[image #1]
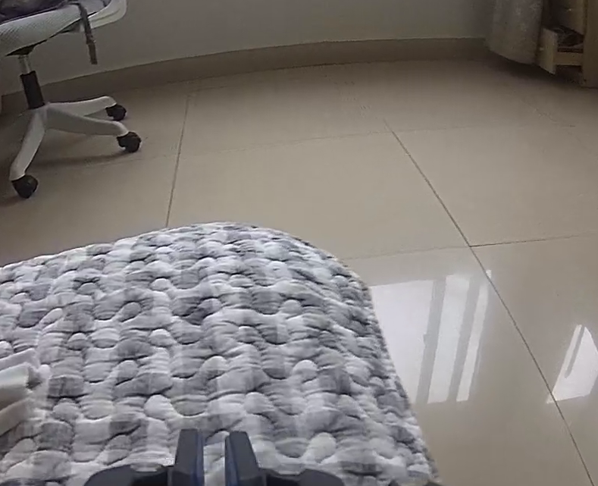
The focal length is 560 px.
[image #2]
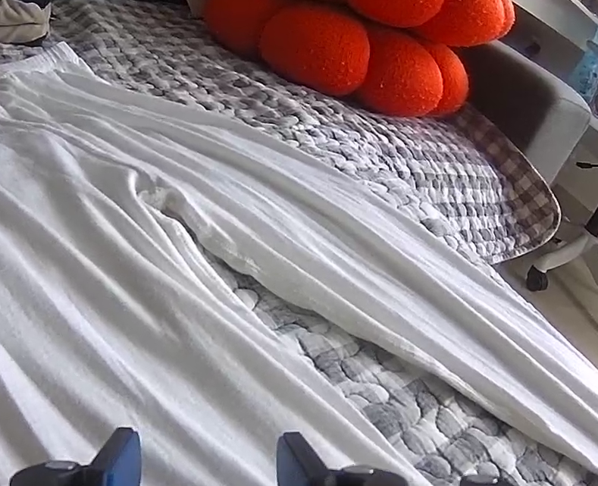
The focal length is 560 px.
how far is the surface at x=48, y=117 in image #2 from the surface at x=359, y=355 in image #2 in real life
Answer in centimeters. 25.2 cm
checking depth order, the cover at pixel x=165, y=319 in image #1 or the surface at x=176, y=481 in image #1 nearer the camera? the surface at x=176, y=481 in image #1
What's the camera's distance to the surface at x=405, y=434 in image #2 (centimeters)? 23.8 cm
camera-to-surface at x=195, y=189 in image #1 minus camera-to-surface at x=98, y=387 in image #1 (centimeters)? 104.9 cm
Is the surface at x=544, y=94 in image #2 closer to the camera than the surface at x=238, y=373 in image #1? no
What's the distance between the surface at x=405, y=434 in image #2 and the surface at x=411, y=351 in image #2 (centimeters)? 5.0 cm
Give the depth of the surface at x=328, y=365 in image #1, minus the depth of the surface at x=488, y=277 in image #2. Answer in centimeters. -10.1 cm
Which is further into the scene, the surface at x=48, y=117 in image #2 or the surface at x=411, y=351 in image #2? the surface at x=48, y=117 in image #2
